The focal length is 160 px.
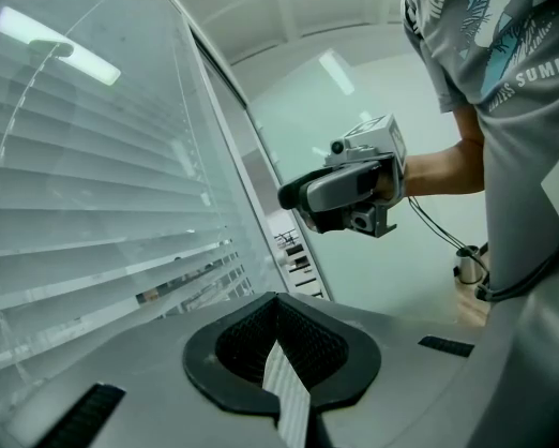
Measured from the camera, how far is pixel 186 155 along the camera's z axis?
0.238 meters

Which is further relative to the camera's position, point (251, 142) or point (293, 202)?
point (251, 142)

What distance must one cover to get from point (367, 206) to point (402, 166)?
6.4 centimetres

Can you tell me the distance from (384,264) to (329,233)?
49.8 centimetres

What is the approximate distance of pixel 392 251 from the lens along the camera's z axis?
42.44 inches

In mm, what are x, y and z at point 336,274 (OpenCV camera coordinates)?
(472, 421, 1277)

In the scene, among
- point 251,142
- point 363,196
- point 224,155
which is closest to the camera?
point 363,196

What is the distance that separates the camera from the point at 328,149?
3.741 ft

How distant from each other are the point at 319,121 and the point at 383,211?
4.055 feet

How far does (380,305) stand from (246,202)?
144.1 centimetres

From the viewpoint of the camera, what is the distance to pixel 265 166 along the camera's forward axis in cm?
153.5

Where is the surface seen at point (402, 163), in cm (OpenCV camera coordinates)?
(14.8, -7.1, 16.2)

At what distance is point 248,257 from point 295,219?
106.5 centimetres

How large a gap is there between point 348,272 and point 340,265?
9.5cm

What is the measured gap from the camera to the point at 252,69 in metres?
1.217

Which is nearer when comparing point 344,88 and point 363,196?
point 363,196

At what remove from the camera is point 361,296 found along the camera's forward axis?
1223 millimetres

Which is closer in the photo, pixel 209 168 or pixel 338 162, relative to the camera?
pixel 338 162

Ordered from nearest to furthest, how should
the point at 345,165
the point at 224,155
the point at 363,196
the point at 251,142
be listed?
the point at 363,196, the point at 345,165, the point at 224,155, the point at 251,142

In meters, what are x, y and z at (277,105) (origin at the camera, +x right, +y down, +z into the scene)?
(-0.005, -1.042, 1.221)

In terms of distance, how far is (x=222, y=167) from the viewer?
30.5 centimetres

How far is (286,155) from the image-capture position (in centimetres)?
127.8

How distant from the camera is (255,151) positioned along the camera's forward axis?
1.515m
